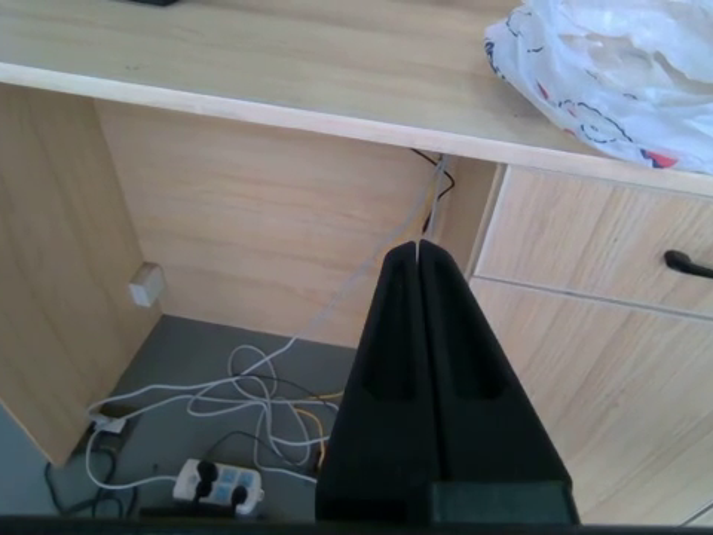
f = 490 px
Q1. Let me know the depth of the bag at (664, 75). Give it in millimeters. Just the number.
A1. 495

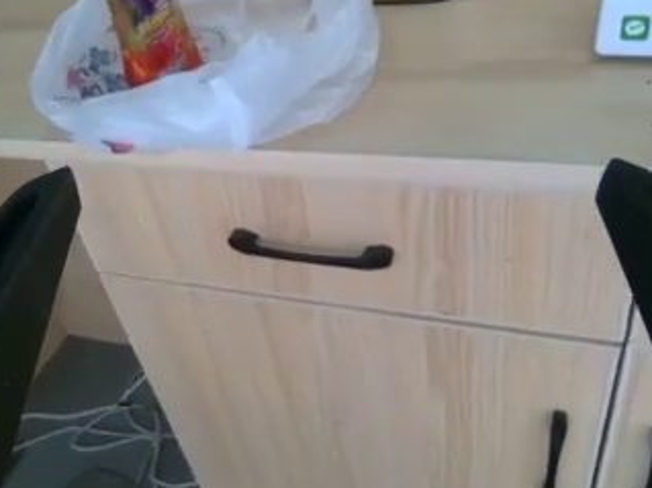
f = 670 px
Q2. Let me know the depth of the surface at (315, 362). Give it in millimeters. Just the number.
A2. 601

